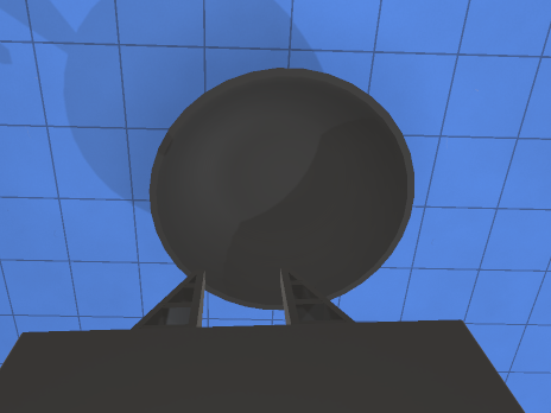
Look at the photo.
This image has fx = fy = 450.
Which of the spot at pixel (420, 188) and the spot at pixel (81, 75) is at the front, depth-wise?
spot at pixel (81, 75)

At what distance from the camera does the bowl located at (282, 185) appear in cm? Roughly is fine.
22

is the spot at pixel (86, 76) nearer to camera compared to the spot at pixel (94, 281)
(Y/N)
Y

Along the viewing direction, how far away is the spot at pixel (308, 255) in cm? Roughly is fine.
23

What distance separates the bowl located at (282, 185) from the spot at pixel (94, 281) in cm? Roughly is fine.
12

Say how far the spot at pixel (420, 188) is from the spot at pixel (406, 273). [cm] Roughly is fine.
5

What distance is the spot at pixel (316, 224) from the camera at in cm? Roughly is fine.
23

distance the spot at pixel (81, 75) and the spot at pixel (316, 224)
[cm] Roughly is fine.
13

